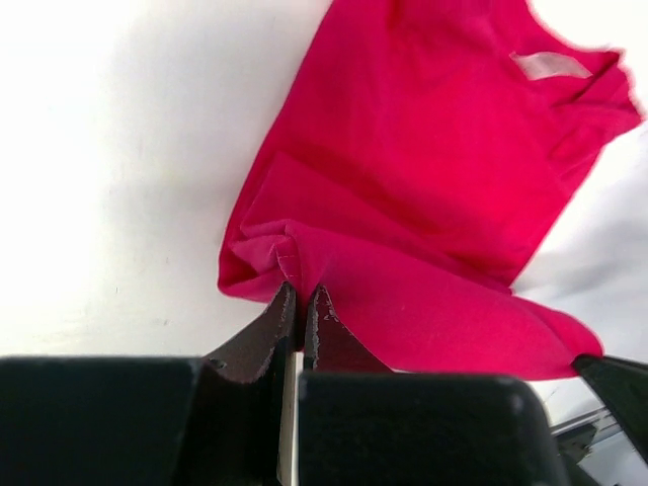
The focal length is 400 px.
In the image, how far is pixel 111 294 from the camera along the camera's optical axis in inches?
8.31

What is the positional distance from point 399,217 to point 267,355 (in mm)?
196

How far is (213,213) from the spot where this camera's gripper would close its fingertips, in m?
0.09

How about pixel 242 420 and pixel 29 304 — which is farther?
pixel 29 304

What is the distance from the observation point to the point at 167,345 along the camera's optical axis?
23.7cm

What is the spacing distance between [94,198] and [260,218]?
0.08 meters

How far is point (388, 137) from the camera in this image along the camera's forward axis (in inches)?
9.30

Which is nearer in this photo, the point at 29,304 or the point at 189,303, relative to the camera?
the point at 29,304

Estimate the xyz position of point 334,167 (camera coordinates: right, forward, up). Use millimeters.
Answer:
(7, 231, 45)

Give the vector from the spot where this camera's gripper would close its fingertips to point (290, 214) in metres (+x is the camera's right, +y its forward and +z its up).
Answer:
(-0.012, 0.074, 0.035)

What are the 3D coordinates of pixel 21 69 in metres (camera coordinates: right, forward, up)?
(-0.123, 0.160, 0.072)

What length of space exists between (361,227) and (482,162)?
0.334 feet

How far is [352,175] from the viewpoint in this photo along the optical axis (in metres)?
0.24

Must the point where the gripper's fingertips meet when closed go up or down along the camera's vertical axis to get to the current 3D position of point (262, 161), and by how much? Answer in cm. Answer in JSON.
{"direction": "up", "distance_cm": 6.3}

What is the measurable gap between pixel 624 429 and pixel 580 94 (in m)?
0.24

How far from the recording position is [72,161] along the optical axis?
180 millimetres

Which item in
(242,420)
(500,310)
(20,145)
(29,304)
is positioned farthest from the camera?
(500,310)

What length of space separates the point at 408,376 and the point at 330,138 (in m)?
0.20

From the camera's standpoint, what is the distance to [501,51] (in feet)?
0.80

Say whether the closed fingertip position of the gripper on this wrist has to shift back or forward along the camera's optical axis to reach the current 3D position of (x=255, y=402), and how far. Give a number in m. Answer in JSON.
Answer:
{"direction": "back", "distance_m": 0.101}

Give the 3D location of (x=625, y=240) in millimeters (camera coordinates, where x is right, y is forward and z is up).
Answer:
(315, 408, 5)

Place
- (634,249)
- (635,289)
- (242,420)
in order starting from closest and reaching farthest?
(242,420) → (634,249) → (635,289)

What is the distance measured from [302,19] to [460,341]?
0.20 meters

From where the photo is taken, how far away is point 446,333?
240 mm

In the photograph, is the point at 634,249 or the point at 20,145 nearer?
the point at 20,145

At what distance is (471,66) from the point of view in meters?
0.24

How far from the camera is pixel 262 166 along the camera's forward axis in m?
0.21
